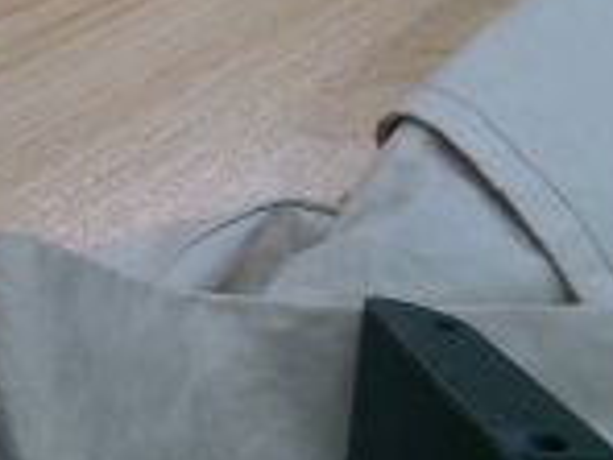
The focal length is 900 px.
Which object, the spot at column 300, row 147 or the spot at column 31, row 420, has more distance to the camera?

the spot at column 300, row 147

Please compare the spot at column 366, row 138 and the spot at column 320, row 267 and say which is nearer to the camera.

the spot at column 320, row 267

distance from camera to the spot at column 399, row 254 in cm?

about 12.0 cm

What is the depth value of the spot at column 258, row 130 in cm?

about 15.1 cm

Let me check the distance from the spot at column 300, row 147 to the spot at column 366, row 138. I need it in cm.

about 1.2 cm

From this vantage point, how far off is the spot at column 486, row 230 in cm?

about 12.5 cm

